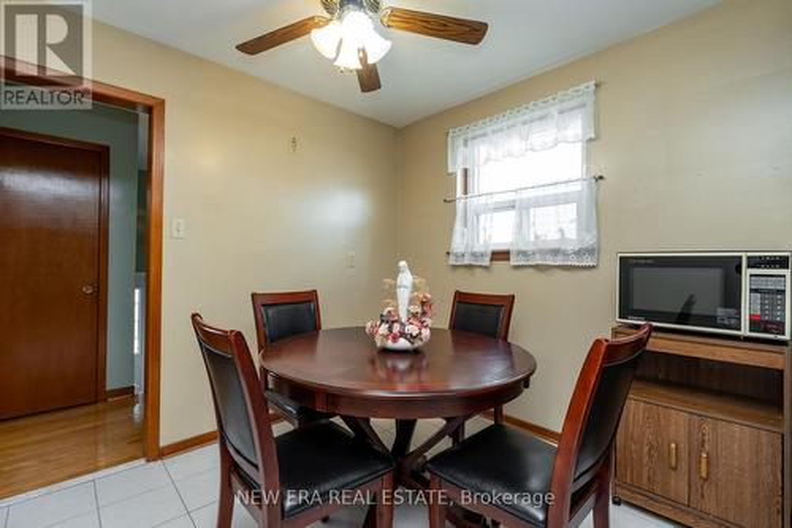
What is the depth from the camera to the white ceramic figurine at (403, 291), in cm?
175.6
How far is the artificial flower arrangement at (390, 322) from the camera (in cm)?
164.7
